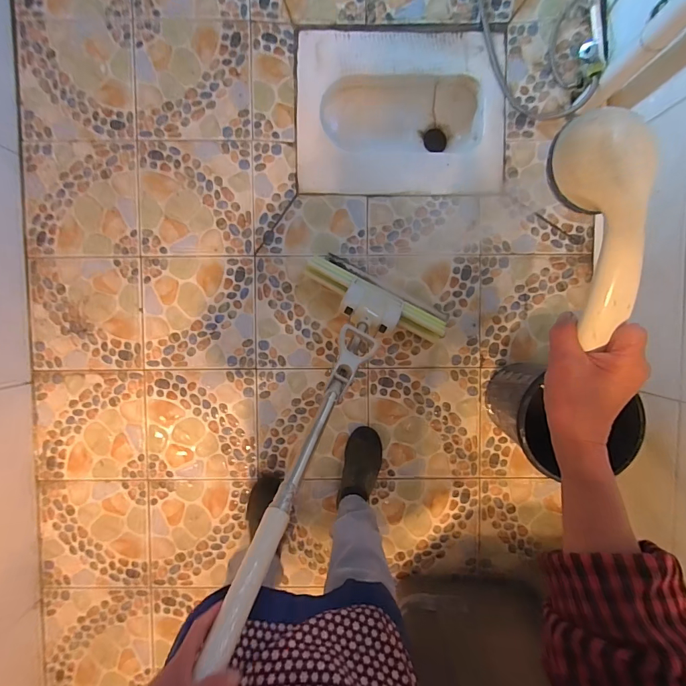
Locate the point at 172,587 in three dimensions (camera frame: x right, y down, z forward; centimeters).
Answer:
(-46.3, 66.4, 101.9)

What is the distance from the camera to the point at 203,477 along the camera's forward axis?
1.016 metres

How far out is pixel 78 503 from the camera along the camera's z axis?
1012mm

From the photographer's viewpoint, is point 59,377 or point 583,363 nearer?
point 583,363

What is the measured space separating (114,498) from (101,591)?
0.260 meters

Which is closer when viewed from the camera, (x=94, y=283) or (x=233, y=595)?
(x=233, y=595)

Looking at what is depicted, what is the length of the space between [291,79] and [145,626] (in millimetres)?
1510

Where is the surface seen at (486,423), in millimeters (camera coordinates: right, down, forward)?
(387, 217, 1015)

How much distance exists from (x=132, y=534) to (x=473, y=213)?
4.160 feet

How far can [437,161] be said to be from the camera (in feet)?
3.277

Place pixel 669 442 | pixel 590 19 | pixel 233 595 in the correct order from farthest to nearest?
pixel 590 19 > pixel 669 442 > pixel 233 595

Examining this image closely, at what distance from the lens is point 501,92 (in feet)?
3.286

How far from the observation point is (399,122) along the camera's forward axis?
3.623 feet

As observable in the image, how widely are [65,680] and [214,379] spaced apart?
93.6cm

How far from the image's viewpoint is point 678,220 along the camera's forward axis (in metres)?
0.770

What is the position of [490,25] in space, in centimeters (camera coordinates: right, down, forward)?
(39.1, -83.9, 99.2)

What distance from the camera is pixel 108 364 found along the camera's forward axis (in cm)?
100.2

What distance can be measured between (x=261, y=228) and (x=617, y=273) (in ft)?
2.843

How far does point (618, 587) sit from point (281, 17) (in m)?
1.282

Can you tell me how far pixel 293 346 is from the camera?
100.4 centimetres

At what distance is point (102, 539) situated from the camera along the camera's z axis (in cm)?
102.3

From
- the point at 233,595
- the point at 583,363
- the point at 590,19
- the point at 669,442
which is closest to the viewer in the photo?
the point at 583,363

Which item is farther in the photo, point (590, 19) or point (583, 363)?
point (590, 19)
